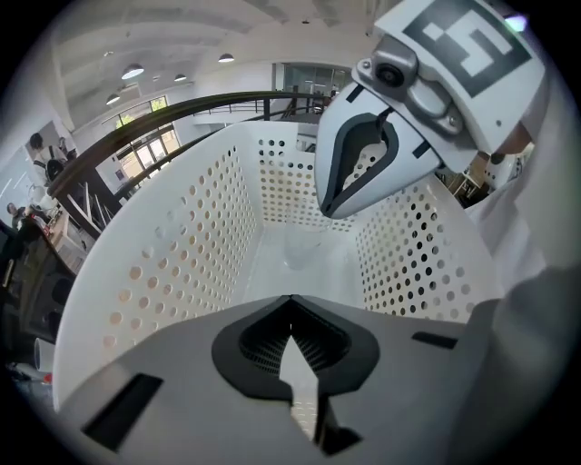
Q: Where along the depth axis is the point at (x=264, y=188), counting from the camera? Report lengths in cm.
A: The depth is 24.0cm.
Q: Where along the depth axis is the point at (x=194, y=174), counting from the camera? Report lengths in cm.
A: The depth is 10.5cm.
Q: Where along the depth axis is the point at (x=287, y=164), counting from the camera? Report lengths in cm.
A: The depth is 20.1cm.
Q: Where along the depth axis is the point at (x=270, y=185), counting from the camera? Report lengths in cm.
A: The depth is 23.4cm.
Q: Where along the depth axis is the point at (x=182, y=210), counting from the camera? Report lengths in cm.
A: The depth is 9.8cm.
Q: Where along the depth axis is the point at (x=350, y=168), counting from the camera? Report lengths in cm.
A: The depth is 13.2cm.
